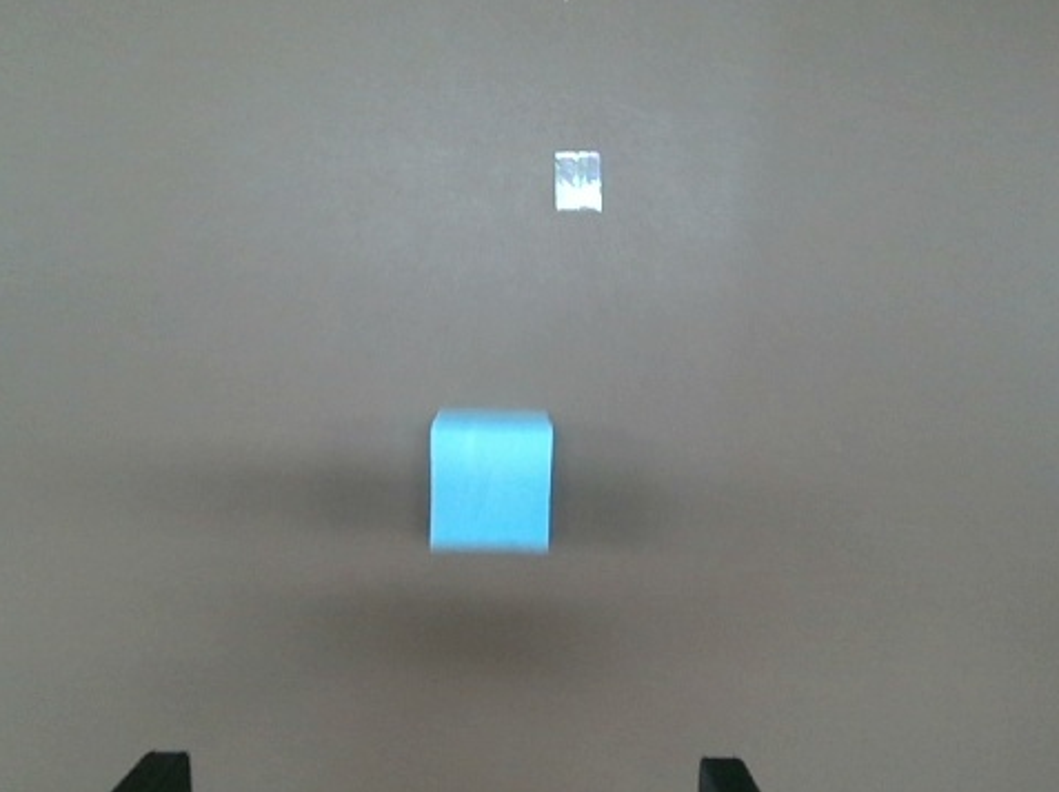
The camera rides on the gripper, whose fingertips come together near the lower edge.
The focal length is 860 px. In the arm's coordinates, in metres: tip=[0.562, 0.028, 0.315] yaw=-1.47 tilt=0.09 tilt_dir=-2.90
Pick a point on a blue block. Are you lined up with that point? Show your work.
Blue block: at (491, 455)
Where the gripper would land: (474, 478)
Gap right in the picture ~ 0.009 m
Gap up in the picture ~ 0.011 m
Picture right, in the arm's axes = (cos(yaw), sin(yaw)) = (cos(-1.47), sin(-1.47)) = (0.101, -0.995)
Picture up, in the arm's axes = (-sin(yaw), cos(yaw)) = (0.995, 0.101)
Move = gap right * picture right + gap up * picture up = 0.009 * (0.101, -0.995) + 0.011 * (0.995, 0.101) = (0.012, -0.008) m
New position = tip + move = (0.562, 0.028) + (0.012, -0.008) = (0.574, 0.020) m
Distance to move = sqrt(0.012**2 + (-0.008)**2) = 0.014 m
Lined up (within 0.02 m)? 0.014 < 0.02, so yes
